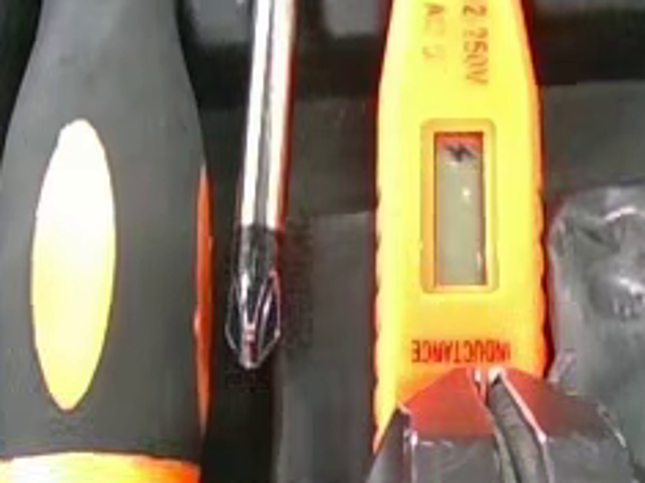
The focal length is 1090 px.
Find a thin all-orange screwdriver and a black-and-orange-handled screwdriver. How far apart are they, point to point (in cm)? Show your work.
Thin all-orange screwdriver: pixel (456, 157), depth ≈ 11.2 cm
Black-and-orange-handled screwdriver: pixel (97, 281), depth ≈ 11.0 cm
Difference in the image plane ≈ 3.9 cm
Depth difference = 11.2 - 11.0 = 0.2 cm
Straight-line distance = √(difference in the image plane² + depth difference²) = √(3.9² + 0.2²) = 3.9 cm
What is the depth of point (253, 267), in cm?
11.4
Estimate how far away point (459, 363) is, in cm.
10.6
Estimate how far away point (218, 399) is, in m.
0.118
